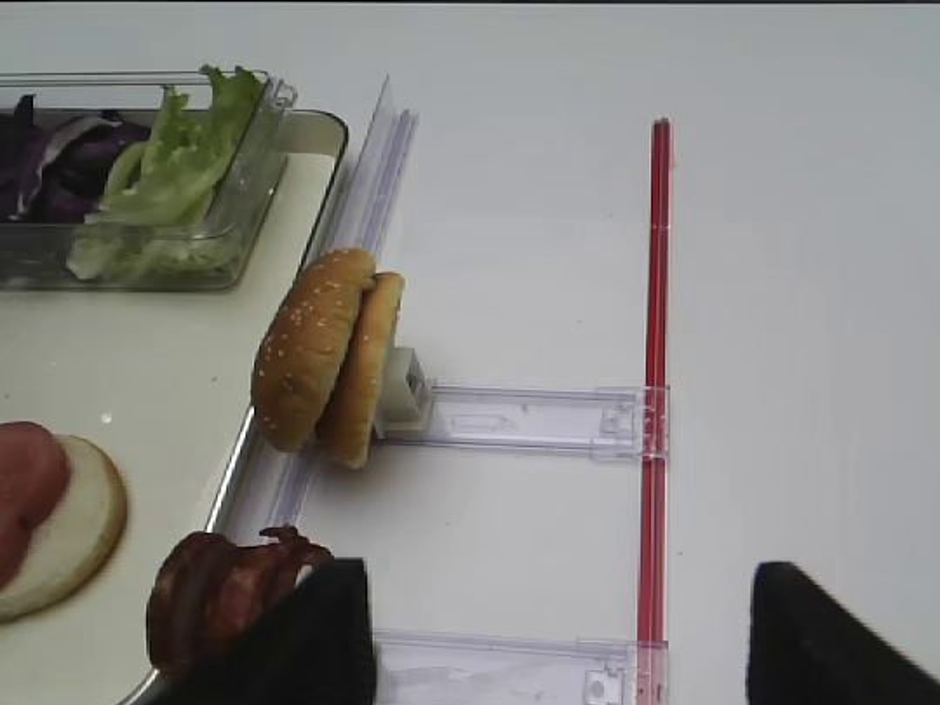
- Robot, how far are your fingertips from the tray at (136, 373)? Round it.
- 13in
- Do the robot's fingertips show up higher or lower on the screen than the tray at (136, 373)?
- lower
